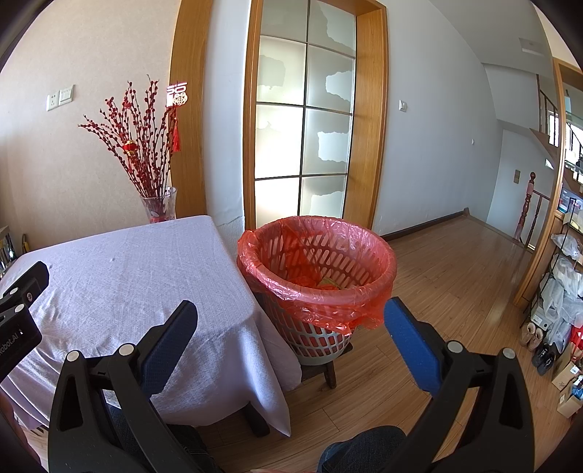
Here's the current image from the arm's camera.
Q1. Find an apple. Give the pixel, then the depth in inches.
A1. I can't tell, because I don't see any apple.

